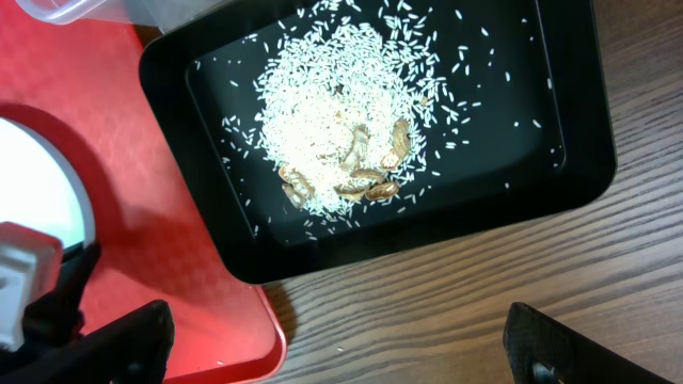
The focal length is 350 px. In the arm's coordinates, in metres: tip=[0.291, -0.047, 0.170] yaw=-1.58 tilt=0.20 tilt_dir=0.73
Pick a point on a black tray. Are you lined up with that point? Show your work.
Black tray: at (556, 180)
Where the gripper would land: (371, 174)
Error right in the image ≈ 0.130 m
Error up in the image ≈ 0.000 m
Image right, in the arm's axes = (cos(yaw), sin(yaw)) = (cos(-1.58), sin(-1.58)) = (-0.009, -1.000)
Image up, in the arm's axes = (-sin(yaw), cos(yaw)) = (1.000, -0.009)
Move = error right × image right + error up × image up = 0.130 × (-0.009, -1.000) + 0.000 × (1.000, -0.009) = (-0.001, -0.130) m
Goal = tip + move = (0.291, -0.047) + (-0.001, -0.130) = (0.290, -0.177) m
Length of the move = √((-0.001)² + (-0.130)²) = 0.130 m
Lined up (within 0.02 m)? 0.130 ≥ 0.02, so no
